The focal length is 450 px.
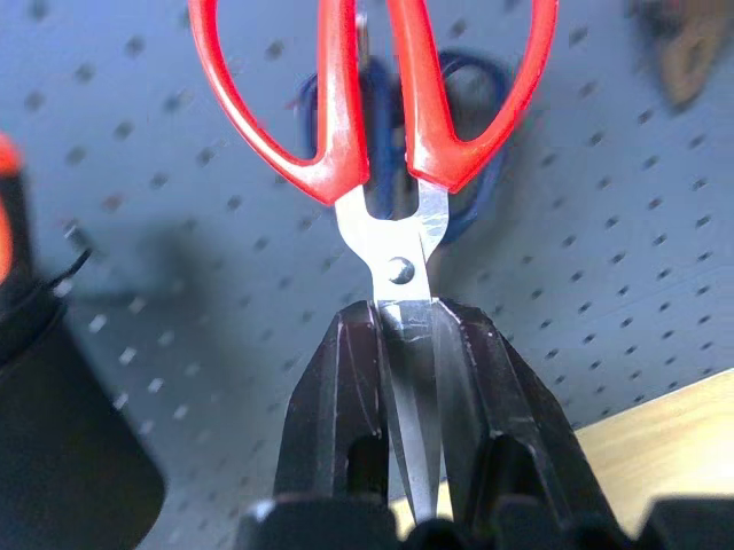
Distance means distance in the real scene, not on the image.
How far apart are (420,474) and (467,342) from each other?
1.71 inches

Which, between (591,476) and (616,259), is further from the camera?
(616,259)

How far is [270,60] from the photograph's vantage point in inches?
7.12

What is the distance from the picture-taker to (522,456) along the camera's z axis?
0.06 metres

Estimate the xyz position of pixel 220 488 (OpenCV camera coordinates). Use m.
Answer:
(-0.101, 0.147, 0.312)

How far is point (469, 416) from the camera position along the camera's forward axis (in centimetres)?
7.1

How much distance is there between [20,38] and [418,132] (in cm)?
17.5

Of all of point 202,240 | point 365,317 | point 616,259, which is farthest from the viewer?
point 616,259

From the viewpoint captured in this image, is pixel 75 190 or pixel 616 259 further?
pixel 616 259

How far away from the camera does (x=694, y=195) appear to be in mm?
232

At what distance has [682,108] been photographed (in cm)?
20.8

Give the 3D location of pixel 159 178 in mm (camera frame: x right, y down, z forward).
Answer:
(-92, -44, 200)

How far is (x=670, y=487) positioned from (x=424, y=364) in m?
0.26

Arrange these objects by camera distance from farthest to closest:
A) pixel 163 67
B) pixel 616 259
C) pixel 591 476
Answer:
pixel 616 259, pixel 163 67, pixel 591 476

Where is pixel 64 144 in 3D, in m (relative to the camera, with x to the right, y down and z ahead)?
(-0.129, -0.057, 0.191)

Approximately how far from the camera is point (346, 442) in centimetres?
6.2

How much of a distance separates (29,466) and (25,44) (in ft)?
0.52

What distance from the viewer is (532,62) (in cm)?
9.7

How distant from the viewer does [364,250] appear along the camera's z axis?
3.94 inches

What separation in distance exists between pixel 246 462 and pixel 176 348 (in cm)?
10.4

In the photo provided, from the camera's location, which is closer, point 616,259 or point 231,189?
point 231,189

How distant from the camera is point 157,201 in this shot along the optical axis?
0.671 feet

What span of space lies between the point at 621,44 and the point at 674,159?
6.7cm
